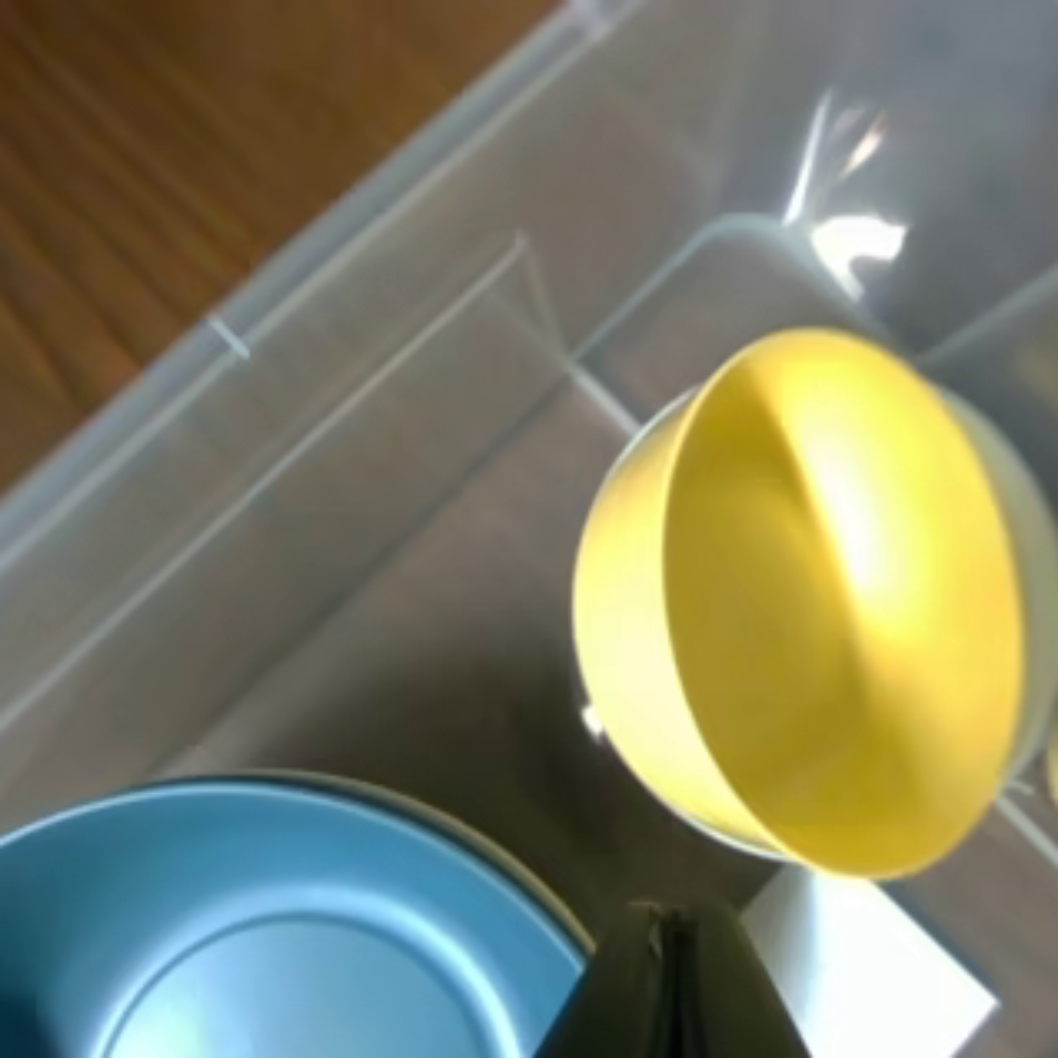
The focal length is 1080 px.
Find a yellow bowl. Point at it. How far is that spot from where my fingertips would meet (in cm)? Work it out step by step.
Where the fingertips would meet: at (663, 990), depth ≈ 9.5 cm
Yellow bowl: at (796, 587), depth ≈ 27.3 cm
Ahead = object depth − fingertip depth = 27.3 − 9.5 = 17.8 cm
Right of the fingertips ≈ 3.3 cm
Down from the fingertips ≈ -3.7 cm
Distance = √(ahead² + right² + down²) = √(17.8² + 3.3² + (-3.7)²) = 18.5 cm
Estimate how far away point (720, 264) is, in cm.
31.6
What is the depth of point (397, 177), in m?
0.175
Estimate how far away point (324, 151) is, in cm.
30.8
